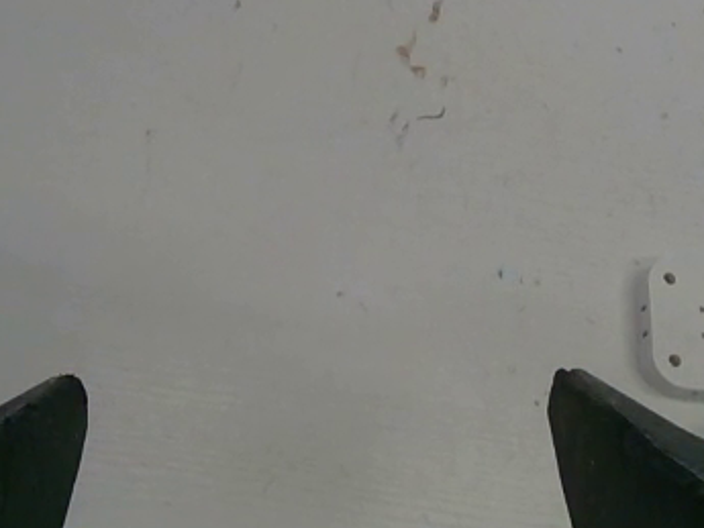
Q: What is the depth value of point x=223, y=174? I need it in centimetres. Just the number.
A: 38.5
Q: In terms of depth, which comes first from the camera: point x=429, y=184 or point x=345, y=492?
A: point x=345, y=492
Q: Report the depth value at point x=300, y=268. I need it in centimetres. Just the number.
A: 37.1
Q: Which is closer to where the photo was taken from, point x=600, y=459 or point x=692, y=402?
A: point x=600, y=459
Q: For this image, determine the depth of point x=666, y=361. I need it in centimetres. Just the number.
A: 36.4
